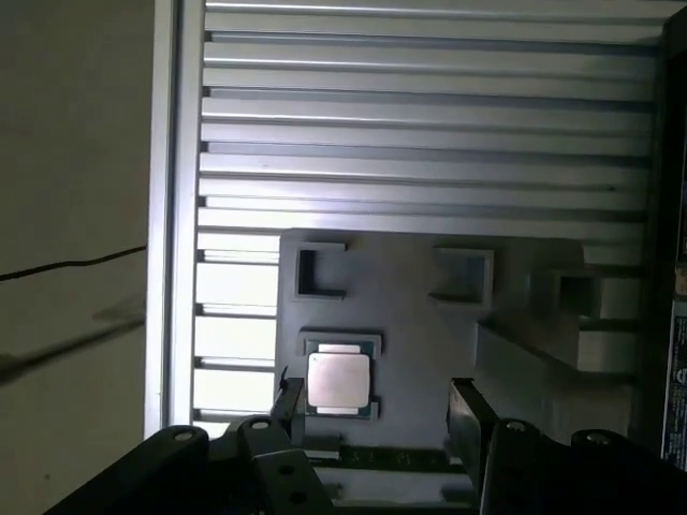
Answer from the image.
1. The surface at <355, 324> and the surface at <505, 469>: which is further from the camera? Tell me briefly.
The surface at <355, 324>, I'd say.
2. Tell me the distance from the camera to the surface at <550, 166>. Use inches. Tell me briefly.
Close to 12.0 inches.
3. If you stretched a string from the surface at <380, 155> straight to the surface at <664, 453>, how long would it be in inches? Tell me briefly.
About 11.3 inches.
